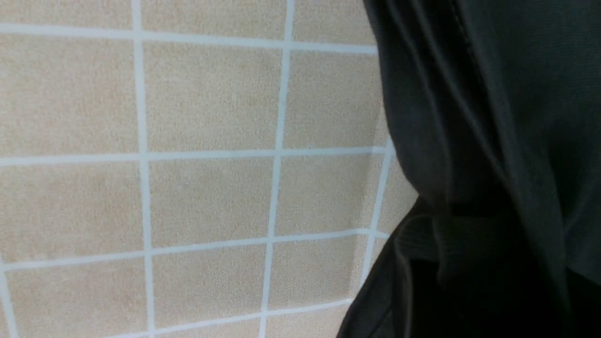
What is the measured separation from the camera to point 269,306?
193mm

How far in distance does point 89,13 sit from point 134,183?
2.18 inches

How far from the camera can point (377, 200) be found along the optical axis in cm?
18.9

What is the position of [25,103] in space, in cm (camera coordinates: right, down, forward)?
(-8.2, -2.1, 12.6)

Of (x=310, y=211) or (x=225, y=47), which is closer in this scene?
(x=225, y=47)

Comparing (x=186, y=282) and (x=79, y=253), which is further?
(x=186, y=282)

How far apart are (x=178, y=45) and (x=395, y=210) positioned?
4.60 inches

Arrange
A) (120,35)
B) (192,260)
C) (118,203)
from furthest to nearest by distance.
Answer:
(192,260) > (118,203) > (120,35)

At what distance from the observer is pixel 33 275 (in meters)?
0.149

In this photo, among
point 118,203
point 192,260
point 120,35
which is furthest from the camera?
point 192,260

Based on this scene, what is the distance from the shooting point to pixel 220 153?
0.154 meters

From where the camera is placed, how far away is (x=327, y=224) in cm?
18.5

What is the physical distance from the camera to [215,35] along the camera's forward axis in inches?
5.39

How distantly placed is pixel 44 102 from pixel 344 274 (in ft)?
0.460

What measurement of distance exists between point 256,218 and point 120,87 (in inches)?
2.77

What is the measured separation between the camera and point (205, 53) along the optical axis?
0.453 feet

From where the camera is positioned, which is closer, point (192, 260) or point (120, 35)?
point (120, 35)

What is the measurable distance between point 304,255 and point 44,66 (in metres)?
0.120

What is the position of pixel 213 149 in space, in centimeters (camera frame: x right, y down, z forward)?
(-3.2, -0.9, 15.3)

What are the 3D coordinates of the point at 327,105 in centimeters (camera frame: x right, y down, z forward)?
(1.0, -2.6, 16.1)

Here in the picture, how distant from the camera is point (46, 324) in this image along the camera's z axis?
6.23 inches

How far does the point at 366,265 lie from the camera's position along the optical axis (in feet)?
0.667
